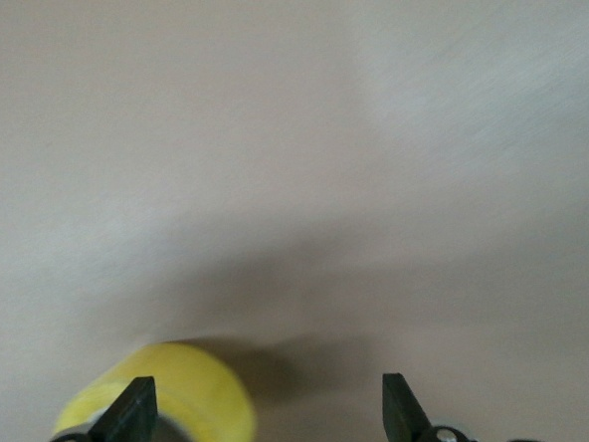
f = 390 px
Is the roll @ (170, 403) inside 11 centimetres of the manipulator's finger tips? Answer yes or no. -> yes
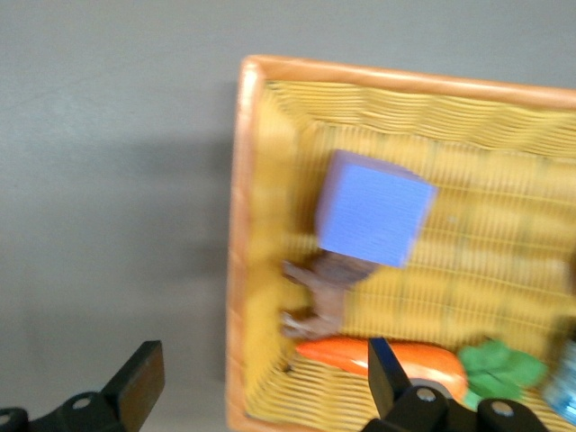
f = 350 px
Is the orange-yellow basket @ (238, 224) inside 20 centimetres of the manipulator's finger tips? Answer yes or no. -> yes
